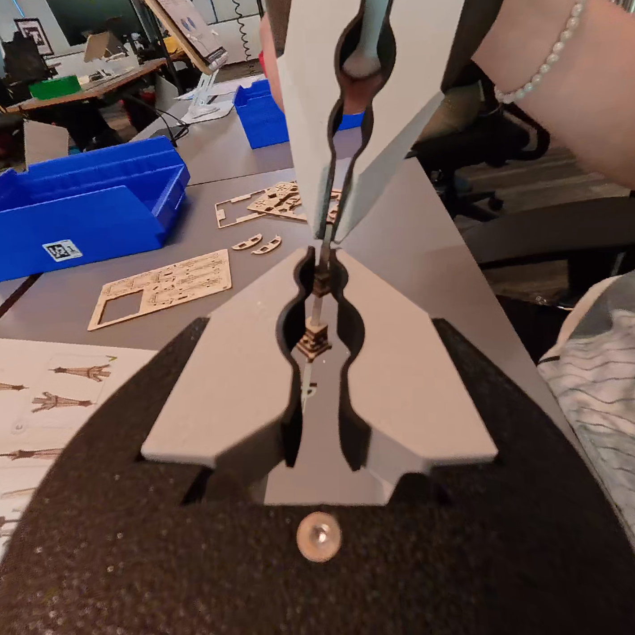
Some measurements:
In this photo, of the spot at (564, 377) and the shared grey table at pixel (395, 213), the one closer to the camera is the spot at (564, 377).
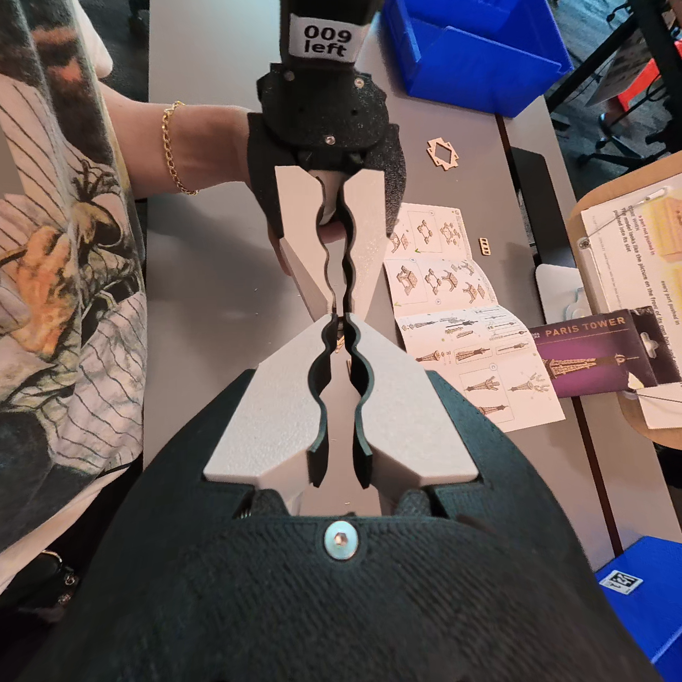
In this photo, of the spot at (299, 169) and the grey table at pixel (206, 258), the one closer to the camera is the spot at (299, 169).
